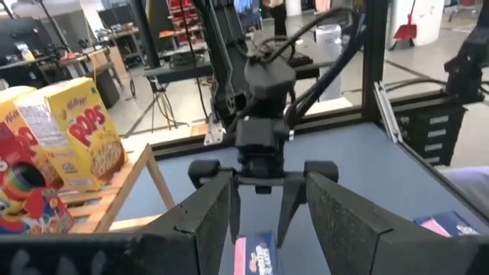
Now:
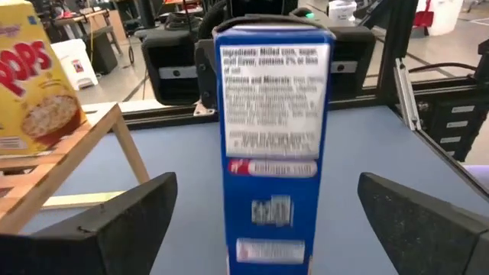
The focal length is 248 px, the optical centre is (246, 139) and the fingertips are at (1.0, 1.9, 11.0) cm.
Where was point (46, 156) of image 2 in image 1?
[106, 189]
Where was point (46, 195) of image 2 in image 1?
[111, 220]
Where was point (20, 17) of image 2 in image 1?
[86, 90]
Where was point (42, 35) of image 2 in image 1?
[99, 99]
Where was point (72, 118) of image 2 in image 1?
[119, 158]
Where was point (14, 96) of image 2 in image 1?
[85, 147]
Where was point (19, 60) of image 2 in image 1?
[87, 121]
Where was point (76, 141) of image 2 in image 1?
[125, 176]
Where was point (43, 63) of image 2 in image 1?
[100, 120]
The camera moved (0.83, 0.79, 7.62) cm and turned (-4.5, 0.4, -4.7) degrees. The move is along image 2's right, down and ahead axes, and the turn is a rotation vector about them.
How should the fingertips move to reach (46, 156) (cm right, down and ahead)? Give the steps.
Same point in image 1: (106, 189)
Lens distortion: small
Corrected for the turn = (106, 189) rotated by (4.5, -0.4, 4.7) degrees = (102, 158)
Shift in x = 102 − 46 = 56 px
Pixels from centre = 102 − 246 = -144 px
Depth = (focal length × move right − pixels from centre × move ahead) / shift = (248 × 0.83 − (-144) × 7.62) / 56 = (205.84 − (-1097.28)) / 56 = 1303.12 / 56 = 23.3 cm
Right of the camera ≈ -19.1 cm
Down from the camera ≈ 1.6 cm
From the fingertips = (right, down, depth) − fingertips = (-19.1, 1.6, 23.3) − (1.0, 1.9, 11.0) = (-20.1, -0.3, 12.3) cm
Between the fingers? no
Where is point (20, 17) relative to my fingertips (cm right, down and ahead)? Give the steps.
Same point in image 1: (86, 90)
Lens distortion: small
Corrected for the turn = (86, 90) rotated by (4.5, -0.4, 4.7) degrees = (86, 56)
Shift in x = 86 − 20 = 66 px
Pixels from centre = 86 − 246 = -160 px
Depth = (focal length × move right − pixels from centre × move ahead) / shift = (248 × 0.83 − (-160) × 7.62) / 66 = (205.84 − (-1219.2)) / 66 = 1425.04 / 66 = 21.6 cm
Right of the camera ≈ -19.9 cm
Down from the camera ≈ -10.8 cm
From the fingertips = (right, down, depth) − fingertips = (-19.9, -10.8, 21.6) − (1.0, 1.9, 11.0) = (-20.9, -12.7, 10.6) cm
Between the fingers? no
